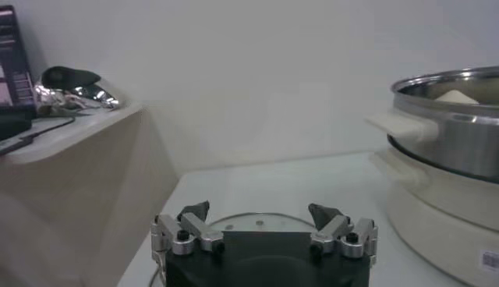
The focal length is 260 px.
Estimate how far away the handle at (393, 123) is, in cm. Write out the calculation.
Physical size ≈ 8.0 cm
Edges: (370, 116), (437, 136)
Apparent size = √((437 − 370)² + (136 − 116)²) = 70 px
Distance from the camera = focal length × physical size ÷ apparent size = 260 × 8.0 ÷ 70 = 29.7 cm
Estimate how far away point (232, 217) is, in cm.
47.4
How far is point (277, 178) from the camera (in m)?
0.607
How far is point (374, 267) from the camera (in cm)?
34.3
